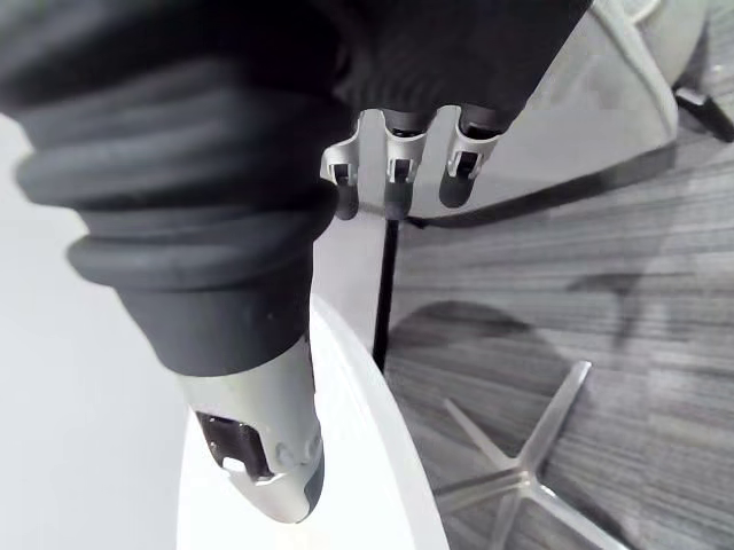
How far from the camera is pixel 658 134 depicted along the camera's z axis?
39.3cm

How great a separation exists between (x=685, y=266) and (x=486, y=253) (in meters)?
0.329

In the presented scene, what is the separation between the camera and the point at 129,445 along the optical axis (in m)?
0.653

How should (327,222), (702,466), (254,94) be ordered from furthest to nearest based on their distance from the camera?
(702,466) > (327,222) > (254,94)

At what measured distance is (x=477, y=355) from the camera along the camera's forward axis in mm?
745

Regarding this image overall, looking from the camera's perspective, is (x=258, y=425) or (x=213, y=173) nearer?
(x=213, y=173)

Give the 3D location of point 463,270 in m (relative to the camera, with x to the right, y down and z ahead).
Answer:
(0.247, -0.037, 0.801)

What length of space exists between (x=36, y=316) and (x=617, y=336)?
96.7cm

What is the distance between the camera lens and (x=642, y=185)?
21.39 inches

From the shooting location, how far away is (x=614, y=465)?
1.723ft

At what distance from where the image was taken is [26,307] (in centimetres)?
58.3

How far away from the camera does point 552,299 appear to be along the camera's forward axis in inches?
25.02

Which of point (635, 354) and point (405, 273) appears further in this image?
point (405, 273)

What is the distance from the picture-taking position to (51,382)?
0.599 meters

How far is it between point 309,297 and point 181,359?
0.083 feet

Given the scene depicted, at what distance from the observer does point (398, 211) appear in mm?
185

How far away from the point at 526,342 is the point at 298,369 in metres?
0.685

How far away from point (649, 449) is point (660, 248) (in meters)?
0.298

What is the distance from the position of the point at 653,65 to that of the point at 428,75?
0.393 meters

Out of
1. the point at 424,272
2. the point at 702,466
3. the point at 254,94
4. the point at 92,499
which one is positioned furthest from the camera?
the point at 424,272

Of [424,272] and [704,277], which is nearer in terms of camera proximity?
[704,277]

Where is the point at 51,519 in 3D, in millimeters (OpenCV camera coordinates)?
(-530, 404, 584)

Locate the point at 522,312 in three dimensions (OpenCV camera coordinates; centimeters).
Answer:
(32.4, 5.0, 67.8)
